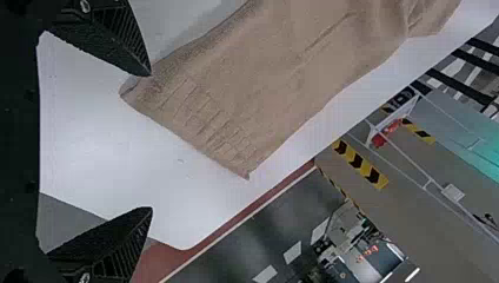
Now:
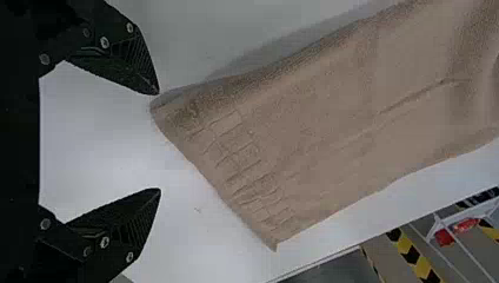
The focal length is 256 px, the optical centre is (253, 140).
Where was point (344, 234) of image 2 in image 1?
[299, 153]
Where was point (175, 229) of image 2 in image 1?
[166, 184]
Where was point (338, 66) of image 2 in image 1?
[263, 23]
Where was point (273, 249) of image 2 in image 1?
[247, 178]
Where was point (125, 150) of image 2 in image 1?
[110, 131]
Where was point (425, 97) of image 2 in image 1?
[335, 31]
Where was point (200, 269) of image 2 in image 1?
[193, 211]
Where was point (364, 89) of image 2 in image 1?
[287, 36]
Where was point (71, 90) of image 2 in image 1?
[54, 94]
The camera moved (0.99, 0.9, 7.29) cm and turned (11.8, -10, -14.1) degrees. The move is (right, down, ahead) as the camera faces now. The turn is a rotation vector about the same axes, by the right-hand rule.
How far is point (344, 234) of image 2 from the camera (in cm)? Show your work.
Same point in image 1: (299, 153)
Lens distortion: small
With the camera's turn undone = (299, 153) rotated by (-11.8, 10, 14.1) degrees = (338, 227)
Shift in y = 227 − 234 = -7 px, too small to triangulate
Depth ≈ 50.4 cm
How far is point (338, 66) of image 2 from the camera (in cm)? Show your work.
Same point in image 1: (263, 23)
Lens distortion: small
With the camera's turn undone = (263, 23) rotated by (-11.8, 10, 14.1) degrees = (327, 90)
Shift in y = 90 − 66 = 24 px
Pixels from centre = 90 − 140 = -50 px
Depth = (focal length × move down − pixels from centre × move ahead) ÷ shift = (256 × 0.9 − (-50) × 7.29) ÷ 24 = (230.4 − (-364.5)) ÷ 24 = 594.9 ÷ 24 = 24.8 cm
